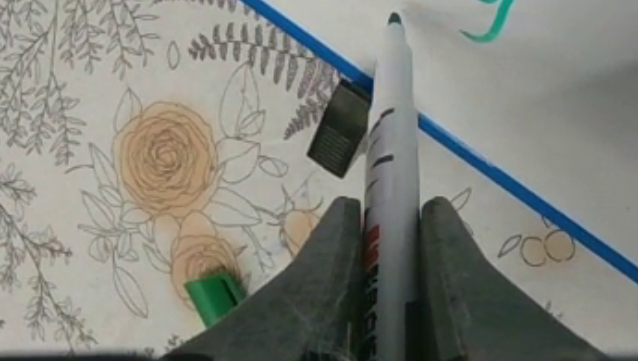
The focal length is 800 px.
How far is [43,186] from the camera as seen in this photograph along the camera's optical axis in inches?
11.78

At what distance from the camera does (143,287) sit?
0.943ft

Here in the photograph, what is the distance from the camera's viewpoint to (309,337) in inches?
3.39

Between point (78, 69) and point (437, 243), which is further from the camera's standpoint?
point (78, 69)

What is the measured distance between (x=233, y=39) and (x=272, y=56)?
15 millimetres

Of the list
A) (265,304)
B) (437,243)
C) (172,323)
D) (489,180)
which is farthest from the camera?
(172,323)

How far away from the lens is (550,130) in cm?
18.9

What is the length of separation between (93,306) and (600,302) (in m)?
0.174

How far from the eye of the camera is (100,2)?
0.936 feet

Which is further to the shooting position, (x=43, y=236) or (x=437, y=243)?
(x=43, y=236)

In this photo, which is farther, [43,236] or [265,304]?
[43,236]

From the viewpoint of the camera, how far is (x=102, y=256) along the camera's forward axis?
29.3 cm

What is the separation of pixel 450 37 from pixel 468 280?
0.099 meters

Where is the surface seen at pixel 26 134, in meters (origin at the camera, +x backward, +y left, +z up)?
(-0.300, 0.105, 0.017)

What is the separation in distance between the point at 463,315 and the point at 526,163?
0.121 meters

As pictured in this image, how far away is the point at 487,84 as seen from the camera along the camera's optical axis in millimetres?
192

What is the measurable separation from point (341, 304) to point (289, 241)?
0.554 ft

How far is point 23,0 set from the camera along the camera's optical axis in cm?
29.7

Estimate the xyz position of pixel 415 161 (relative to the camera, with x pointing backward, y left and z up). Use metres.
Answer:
(-0.148, -0.018, 0.004)

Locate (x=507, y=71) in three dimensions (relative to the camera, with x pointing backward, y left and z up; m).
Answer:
(-0.184, -0.045, 0.026)

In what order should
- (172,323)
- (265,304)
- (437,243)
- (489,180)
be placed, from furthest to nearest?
(172,323) > (489,180) > (437,243) > (265,304)

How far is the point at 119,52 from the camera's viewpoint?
28.4 cm

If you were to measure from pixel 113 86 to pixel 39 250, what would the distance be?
0.067 metres
